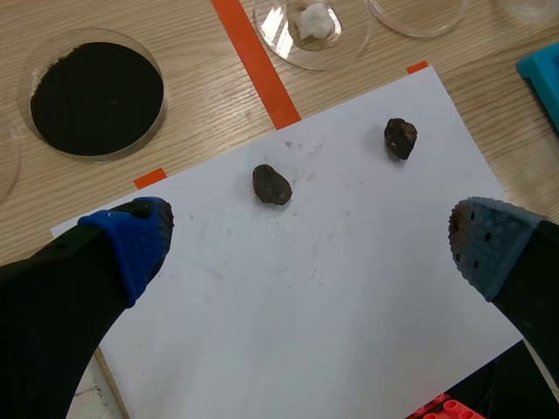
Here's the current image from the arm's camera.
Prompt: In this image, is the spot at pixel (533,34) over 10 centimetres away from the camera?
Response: Yep

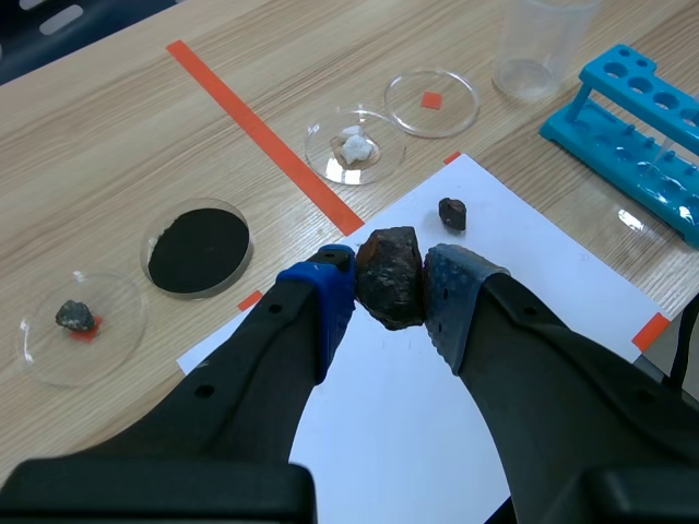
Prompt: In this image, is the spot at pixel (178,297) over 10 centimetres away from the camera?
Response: Yep

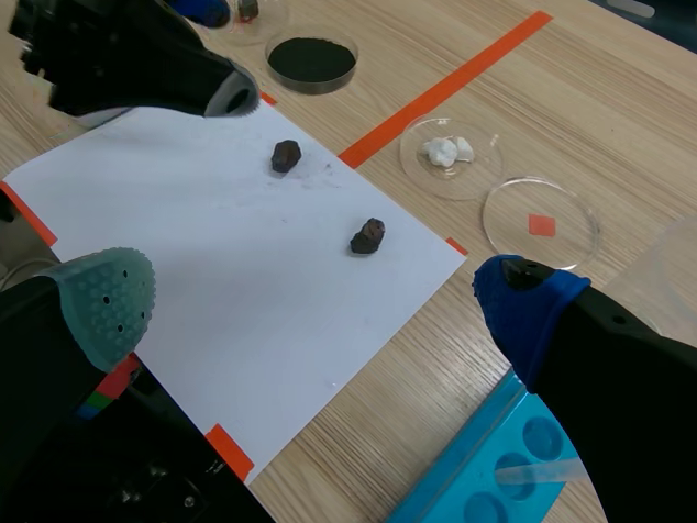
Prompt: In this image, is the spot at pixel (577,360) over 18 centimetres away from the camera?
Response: Nope

